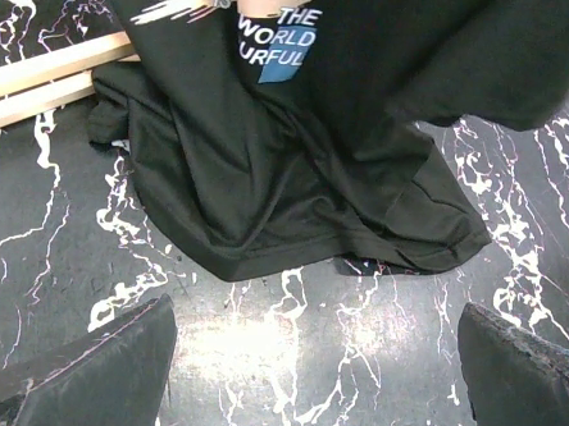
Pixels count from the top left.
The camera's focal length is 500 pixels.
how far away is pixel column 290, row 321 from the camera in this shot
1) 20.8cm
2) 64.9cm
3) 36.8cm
3)

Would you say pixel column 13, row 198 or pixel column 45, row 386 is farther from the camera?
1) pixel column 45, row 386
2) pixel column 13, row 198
2)

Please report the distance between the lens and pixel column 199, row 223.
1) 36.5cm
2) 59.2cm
1)

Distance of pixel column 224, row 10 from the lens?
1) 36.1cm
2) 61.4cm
1)

